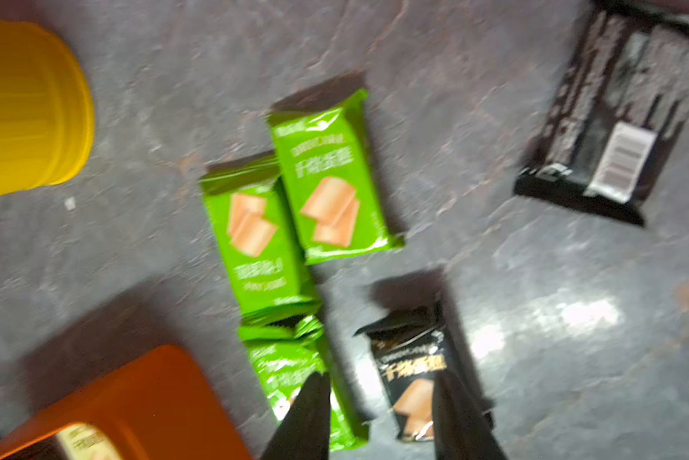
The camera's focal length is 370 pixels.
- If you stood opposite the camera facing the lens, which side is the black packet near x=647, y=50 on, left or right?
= left
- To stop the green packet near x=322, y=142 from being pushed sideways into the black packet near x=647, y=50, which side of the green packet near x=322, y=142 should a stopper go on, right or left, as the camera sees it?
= right
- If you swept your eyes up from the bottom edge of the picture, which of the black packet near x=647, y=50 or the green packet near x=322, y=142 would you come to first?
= the green packet
